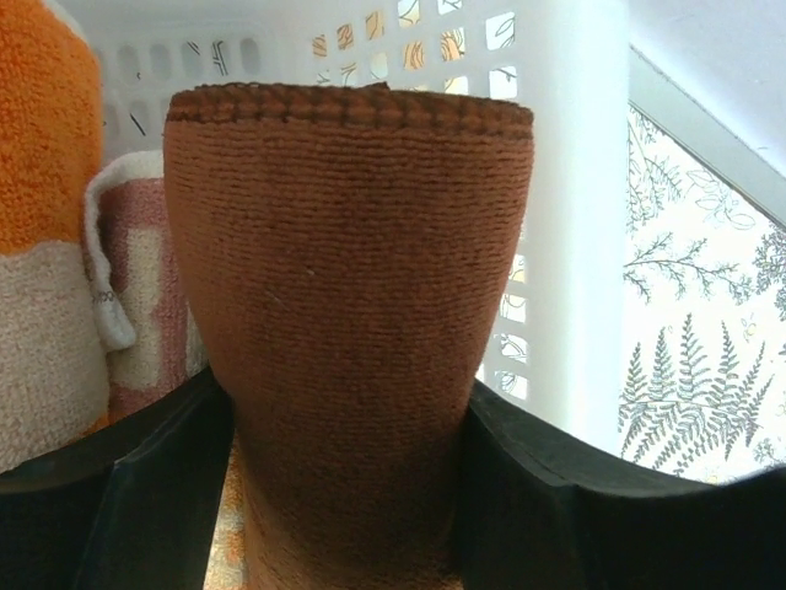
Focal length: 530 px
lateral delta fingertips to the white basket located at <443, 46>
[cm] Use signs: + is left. -2.8
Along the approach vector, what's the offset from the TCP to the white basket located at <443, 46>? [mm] 56
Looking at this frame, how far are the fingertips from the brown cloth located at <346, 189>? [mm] 81
